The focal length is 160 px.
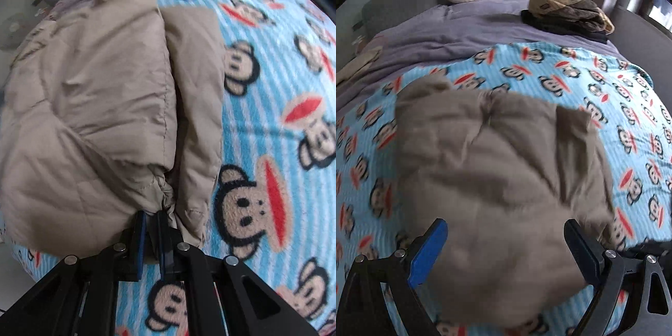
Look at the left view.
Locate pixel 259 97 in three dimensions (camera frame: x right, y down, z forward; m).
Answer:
(0.089, -0.067, 0.124)

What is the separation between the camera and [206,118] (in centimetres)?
10.9

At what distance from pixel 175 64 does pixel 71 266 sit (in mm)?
151

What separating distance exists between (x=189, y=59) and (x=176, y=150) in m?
0.076

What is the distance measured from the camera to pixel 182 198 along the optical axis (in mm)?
111

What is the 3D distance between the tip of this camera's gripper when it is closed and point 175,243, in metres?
0.048

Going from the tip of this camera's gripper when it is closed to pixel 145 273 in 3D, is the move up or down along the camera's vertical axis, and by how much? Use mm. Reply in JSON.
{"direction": "down", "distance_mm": 59}

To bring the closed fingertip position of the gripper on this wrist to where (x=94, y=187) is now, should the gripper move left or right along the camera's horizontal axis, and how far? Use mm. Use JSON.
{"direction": "left", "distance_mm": 44}

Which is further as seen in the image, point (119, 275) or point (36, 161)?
point (36, 161)

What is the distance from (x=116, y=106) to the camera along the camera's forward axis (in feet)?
0.340

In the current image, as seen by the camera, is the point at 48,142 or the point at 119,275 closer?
the point at 119,275

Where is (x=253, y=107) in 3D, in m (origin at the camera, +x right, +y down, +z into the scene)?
(0.081, -0.056, 0.125)

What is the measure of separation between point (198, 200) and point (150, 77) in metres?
0.096

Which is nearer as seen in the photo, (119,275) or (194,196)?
(119,275)

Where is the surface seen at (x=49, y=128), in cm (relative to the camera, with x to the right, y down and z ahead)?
(-9.7, -3.5, 10.1)

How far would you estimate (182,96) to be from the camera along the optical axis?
10.9 centimetres

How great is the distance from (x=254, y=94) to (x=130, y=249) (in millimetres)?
164

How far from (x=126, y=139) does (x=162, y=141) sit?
0.084 ft

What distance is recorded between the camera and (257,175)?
0.118m

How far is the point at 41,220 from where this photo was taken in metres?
0.102

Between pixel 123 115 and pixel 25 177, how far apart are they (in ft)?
0.326

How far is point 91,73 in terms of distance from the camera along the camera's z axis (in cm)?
9.9

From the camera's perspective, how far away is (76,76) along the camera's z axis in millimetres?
98

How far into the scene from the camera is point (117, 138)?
106mm

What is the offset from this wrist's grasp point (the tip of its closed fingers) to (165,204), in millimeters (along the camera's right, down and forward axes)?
(11, -15, -10)
